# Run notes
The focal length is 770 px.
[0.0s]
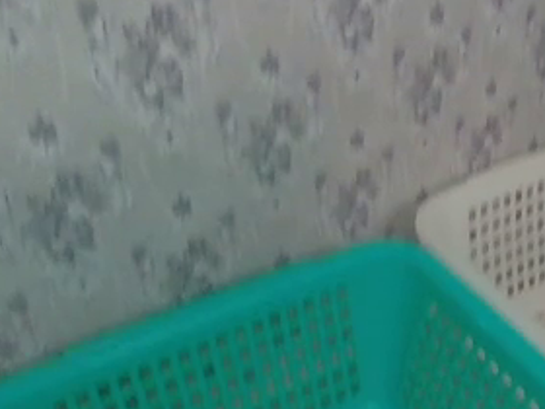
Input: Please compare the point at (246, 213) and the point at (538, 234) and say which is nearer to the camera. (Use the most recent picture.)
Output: The point at (246, 213).
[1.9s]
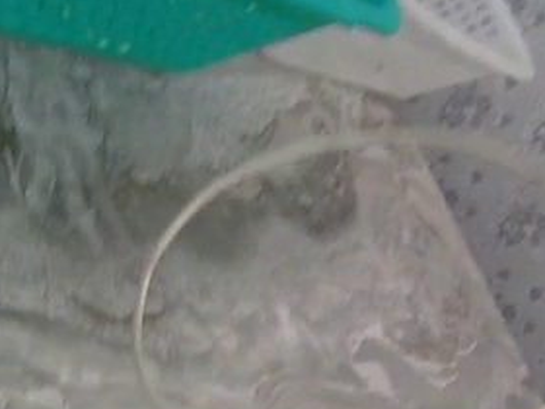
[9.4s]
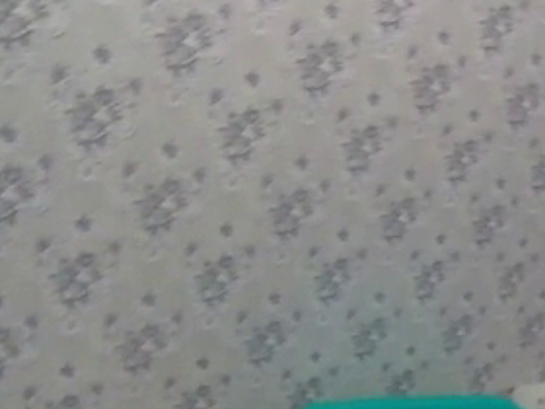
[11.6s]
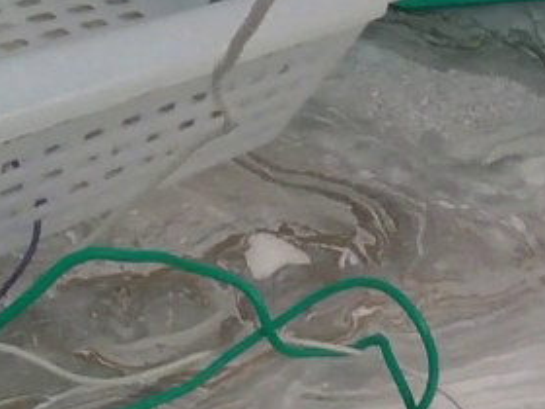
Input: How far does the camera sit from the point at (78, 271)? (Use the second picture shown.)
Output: 28.3 cm.
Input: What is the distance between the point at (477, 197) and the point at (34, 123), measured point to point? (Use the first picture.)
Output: 27.0 cm.
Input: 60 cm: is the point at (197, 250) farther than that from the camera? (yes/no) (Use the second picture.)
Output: No.
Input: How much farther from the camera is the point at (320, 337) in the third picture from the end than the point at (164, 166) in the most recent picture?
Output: 12.8 cm.
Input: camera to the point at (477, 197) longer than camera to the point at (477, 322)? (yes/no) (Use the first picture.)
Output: Yes.
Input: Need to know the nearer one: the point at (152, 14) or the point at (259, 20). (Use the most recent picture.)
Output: The point at (259, 20).
